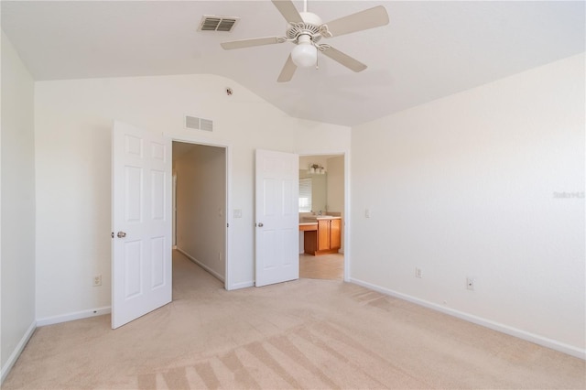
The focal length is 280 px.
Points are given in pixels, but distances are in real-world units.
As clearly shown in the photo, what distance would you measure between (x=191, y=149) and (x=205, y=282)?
2.63 meters

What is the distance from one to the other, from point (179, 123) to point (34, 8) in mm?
1636

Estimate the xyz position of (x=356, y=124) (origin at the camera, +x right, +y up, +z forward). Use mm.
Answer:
(925, 1031, 4035)

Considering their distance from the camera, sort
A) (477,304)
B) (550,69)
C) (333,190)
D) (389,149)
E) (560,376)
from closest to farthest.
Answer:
(560,376) → (550,69) → (477,304) → (389,149) → (333,190)

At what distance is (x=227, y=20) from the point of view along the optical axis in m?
2.27

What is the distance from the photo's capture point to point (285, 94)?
3.65 metres

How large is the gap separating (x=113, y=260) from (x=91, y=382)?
3.43 feet

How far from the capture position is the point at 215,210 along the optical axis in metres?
4.47

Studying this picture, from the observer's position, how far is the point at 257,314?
294cm

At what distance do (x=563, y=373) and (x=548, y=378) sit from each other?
0.16 metres

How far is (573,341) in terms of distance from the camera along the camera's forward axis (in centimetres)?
219

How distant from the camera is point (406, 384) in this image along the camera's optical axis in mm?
1831

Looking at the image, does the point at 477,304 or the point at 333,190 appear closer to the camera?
the point at 477,304

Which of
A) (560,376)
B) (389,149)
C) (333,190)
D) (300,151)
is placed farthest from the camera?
(333,190)

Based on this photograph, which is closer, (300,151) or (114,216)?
(114,216)

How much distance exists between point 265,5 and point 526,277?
315cm

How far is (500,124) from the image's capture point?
259 centimetres

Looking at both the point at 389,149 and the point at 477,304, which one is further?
the point at 389,149

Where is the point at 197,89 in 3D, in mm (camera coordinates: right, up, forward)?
(-1203, 1330, 3490)

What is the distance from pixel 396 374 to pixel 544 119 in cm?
238

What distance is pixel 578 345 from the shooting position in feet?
7.12

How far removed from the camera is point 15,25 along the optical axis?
6.34 feet

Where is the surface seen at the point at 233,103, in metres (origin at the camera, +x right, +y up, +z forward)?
(-0.81, 1.24, 3.77)
